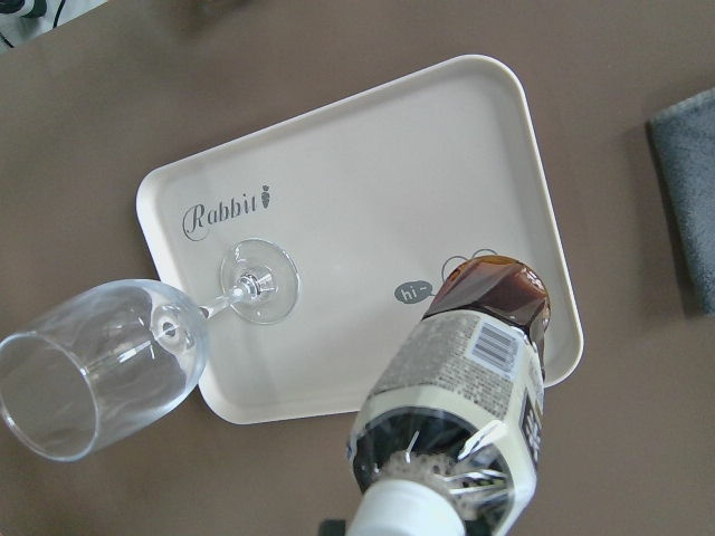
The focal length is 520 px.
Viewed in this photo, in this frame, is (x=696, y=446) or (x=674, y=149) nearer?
(x=674, y=149)

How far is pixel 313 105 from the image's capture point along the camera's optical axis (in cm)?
36.1

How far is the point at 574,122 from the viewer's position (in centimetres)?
31.1

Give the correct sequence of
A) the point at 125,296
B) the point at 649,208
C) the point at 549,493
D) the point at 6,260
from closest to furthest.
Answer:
the point at 125,296 < the point at 649,208 < the point at 549,493 < the point at 6,260

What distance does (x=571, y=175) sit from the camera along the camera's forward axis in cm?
31.9

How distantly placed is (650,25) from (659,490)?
0.295m

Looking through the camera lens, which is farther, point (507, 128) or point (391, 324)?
point (391, 324)

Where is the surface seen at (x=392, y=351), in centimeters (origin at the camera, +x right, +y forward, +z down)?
(2.5, 38.5, 6.3)

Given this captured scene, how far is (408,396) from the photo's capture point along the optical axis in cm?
15.2

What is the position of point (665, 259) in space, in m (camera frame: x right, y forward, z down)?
(0.186, 0.314, -0.004)

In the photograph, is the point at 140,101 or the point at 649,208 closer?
the point at 649,208

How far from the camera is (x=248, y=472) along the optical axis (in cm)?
46.2

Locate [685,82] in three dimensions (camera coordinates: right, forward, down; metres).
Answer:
(0.183, 0.289, -0.103)

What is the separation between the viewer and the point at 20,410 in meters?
0.236

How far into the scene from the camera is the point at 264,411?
0.432 meters

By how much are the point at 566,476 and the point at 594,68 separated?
0.894ft

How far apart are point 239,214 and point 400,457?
0.965 ft

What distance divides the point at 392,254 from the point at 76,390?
215 mm

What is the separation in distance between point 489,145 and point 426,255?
8.4 centimetres

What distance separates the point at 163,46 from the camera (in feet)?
1.272

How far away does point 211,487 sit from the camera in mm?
481

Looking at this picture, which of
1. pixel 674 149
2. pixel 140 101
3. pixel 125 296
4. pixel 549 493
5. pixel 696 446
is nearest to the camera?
pixel 125 296

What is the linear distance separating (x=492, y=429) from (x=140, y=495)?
1.605ft
